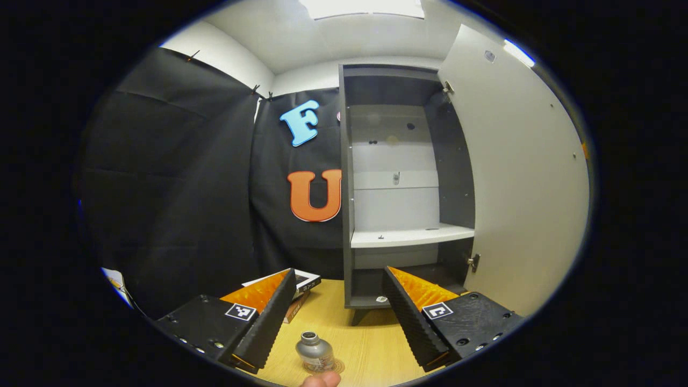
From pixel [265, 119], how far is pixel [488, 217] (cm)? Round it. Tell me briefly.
The actual distance between pixel [265, 119] and pixel [488, 217] is close to 126 centimetres.
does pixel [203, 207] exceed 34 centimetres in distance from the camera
yep
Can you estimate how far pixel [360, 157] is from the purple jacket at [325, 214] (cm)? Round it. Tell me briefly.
This image doesn't seem to have a purple jacket in it.
